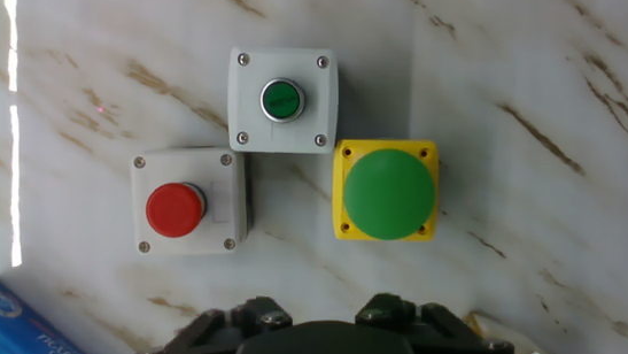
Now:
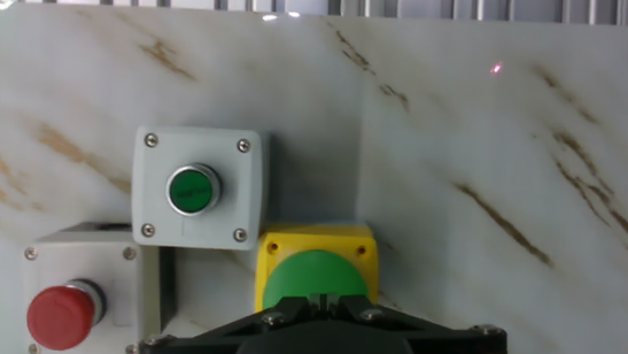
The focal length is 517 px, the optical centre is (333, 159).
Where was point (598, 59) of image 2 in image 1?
out of view
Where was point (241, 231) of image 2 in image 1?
[321, 137]
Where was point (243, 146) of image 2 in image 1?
[322, 62]
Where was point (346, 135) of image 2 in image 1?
[399, 62]
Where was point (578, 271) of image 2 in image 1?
[607, 179]
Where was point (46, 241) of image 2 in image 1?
[150, 152]
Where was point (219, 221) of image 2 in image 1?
[303, 128]
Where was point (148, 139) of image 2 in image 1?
[240, 59]
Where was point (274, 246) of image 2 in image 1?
[348, 151]
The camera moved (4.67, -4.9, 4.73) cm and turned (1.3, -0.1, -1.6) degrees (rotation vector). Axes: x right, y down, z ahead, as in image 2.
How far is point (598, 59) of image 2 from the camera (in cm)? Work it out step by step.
In image 1: out of view, so can't triangulate
Depth ≈ 36.6 cm
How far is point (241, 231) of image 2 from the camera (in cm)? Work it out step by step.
In image 1: (321, 137)
Lens distortion: small
Corrected for the turn = (321, 137) rotated by (-1.3, 0.1, 1.6) degrees = (322, 148)
Shift in y = 148 - 231 = -83 px
Pixels from centre = 148 - 159 = -11 px
Depth = (focal length × move down - pixels from centre × move ahead) / shift = (517 × (-4.9) - (-11) × 4.73) / (-83) = (-2533.3 - (-52.03)) / (-83) = -2481.27 / (-83) = 29.9 cm
